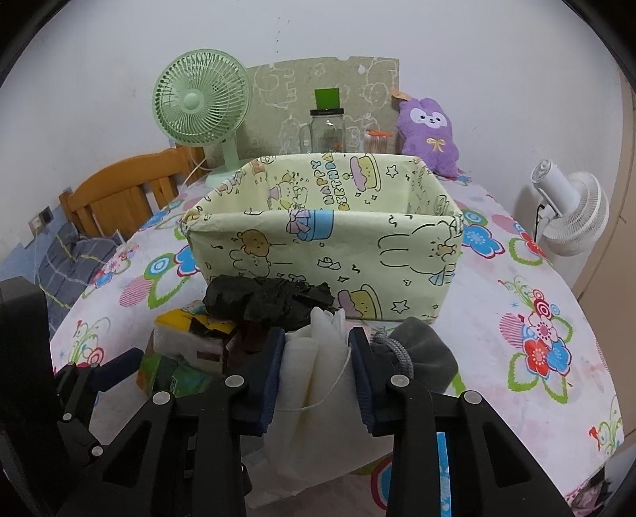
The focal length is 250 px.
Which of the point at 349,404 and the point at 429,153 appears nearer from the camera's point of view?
the point at 349,404

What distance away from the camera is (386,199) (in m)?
0.264

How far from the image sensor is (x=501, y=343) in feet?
0.518

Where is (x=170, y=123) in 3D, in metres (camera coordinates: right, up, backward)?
(-0.293, 0.299, -0.359)

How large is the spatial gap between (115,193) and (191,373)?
3.155 ft

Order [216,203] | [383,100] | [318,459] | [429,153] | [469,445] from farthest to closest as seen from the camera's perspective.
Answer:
[383,100] → [429,153] → [216,203] → [318,459] → [469,445]

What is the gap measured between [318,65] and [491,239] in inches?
21.59

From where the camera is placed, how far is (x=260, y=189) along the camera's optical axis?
0.268 metres

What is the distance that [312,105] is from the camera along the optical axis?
51.8 centimetres

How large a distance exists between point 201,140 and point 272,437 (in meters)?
0.512

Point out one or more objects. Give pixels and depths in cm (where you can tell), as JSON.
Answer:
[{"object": "white fan", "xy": [572, 214]}, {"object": "white drawstring cloth bag", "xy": [313, 381], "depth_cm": 9.8}, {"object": "green lid", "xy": [327, 99], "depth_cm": 40.5}, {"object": "grey pouch", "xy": [421, 353], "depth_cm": 13.0}, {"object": "green desk fan", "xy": [202, 107], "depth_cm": 34.1}, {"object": "pale yellow cartoon-print box", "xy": [329, 247], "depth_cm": 15.1}]

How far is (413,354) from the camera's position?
130 millimetres

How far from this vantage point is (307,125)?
0.556 meters

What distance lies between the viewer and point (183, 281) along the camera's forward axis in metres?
0.257

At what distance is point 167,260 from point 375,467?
33.2 centimetres

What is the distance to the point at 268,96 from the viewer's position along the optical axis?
0.508 meters

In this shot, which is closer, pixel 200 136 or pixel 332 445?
pixel 332 445

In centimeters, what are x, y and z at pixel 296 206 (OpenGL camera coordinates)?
(-2.4, 8.0, -29.2)
